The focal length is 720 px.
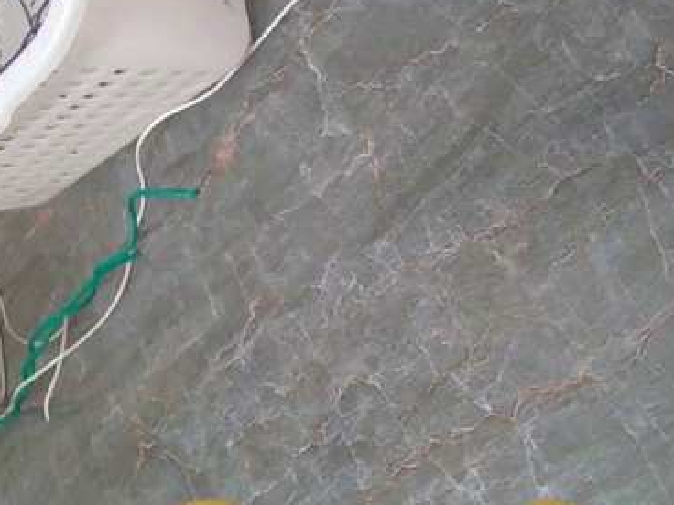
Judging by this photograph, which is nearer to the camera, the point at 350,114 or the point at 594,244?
the point at 594,244

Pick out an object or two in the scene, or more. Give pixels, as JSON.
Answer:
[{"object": "green cable", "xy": [81, 299]}]

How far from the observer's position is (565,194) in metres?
0.22

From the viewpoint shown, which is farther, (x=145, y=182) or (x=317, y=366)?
(x=145, y=182)

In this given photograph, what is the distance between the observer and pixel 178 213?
1.140 feet

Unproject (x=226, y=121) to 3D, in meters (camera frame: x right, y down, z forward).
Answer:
(-0.050, -0.059, 0.328)

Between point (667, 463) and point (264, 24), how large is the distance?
234 millimetres

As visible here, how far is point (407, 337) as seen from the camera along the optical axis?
255 mm

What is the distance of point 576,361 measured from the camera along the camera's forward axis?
21.3cm

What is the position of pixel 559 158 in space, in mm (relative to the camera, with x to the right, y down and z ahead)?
(70, -29, 220)

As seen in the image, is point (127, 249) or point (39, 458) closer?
point (127, 249)

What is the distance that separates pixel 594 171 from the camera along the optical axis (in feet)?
0.70

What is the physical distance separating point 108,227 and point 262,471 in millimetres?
163

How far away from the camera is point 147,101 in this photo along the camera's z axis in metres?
0.31

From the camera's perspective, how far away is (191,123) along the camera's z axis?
1.130 ft

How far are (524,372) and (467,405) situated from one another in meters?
0.02

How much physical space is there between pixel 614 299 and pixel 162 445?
0.23 metres

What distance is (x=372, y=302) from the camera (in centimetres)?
26.6
